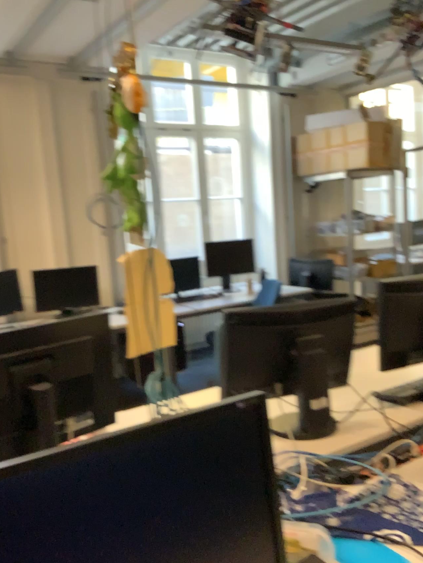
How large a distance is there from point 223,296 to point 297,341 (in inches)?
114

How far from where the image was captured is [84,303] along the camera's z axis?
4575 mm

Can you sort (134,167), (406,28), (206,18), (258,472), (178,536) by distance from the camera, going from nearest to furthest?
(178,536)
(258,472)
(134,167)
(406,28)
(206,18)

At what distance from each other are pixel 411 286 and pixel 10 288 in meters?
3.27

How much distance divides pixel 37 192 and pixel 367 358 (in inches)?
131

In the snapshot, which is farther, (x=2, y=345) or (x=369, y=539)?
(x=2, y=345)

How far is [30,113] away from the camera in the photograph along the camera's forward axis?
15.1 ft

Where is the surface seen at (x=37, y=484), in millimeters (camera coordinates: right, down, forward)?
(-239, 279, 727)

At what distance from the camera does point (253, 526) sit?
91cm

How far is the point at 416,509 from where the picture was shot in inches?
52.0

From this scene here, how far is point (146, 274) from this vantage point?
1478mm

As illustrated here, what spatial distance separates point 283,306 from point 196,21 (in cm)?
248

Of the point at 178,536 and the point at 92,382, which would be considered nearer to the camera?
the point at 178,536

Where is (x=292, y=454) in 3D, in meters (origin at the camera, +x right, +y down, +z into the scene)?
(0.26, 0.55, 1.68)

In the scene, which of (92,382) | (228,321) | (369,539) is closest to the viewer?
(369,539)

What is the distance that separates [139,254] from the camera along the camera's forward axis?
1458 millimetres

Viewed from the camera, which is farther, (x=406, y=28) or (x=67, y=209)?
(x=67, y=209)

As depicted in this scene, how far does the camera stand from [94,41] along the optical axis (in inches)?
158

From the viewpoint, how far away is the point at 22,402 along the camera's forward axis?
4.65 ft

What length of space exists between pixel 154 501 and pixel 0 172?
168 inches

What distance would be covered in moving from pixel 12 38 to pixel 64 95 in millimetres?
1026

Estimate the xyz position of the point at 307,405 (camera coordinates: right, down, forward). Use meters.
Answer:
(0.33, 0.43, 1.84)

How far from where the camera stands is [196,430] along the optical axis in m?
0.85
